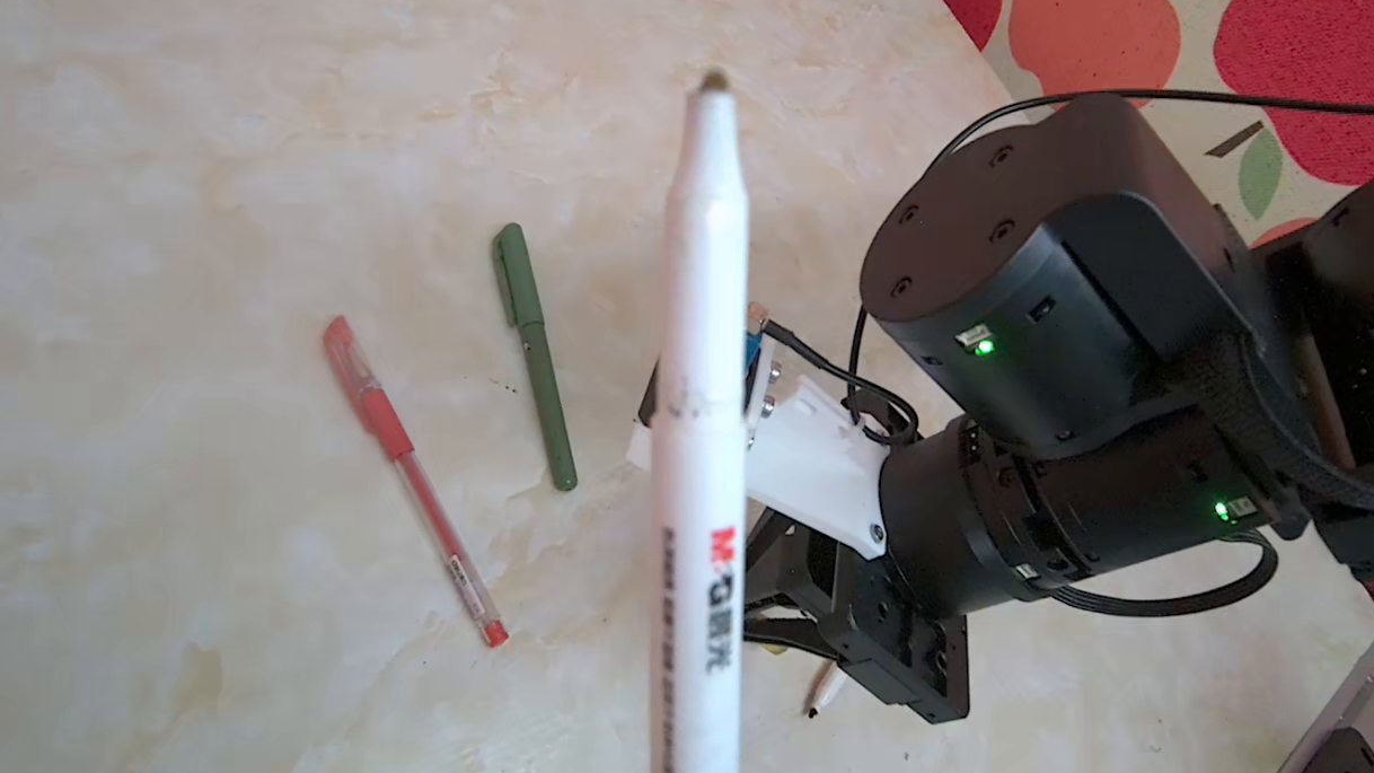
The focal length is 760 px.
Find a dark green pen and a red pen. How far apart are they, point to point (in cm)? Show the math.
Dark green pen: at (537, 356), depth ≈ 36.6 cm
Red pen: at (413, 473), depth ≈ 31.9 cm
Offset in the image plane ≈ 6.4 cm
Depth offset = 36.6 - 31.9 = 4.7 cm
Total distance = √(offset in the image plane² + depth offset²) = √(6.4² + 4.7²) = 7.9 cm
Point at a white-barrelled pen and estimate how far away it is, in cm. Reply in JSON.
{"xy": [706, 392], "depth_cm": 7.4}
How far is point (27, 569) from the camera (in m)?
0.254
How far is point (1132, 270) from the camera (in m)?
0.158
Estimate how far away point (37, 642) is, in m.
0.246
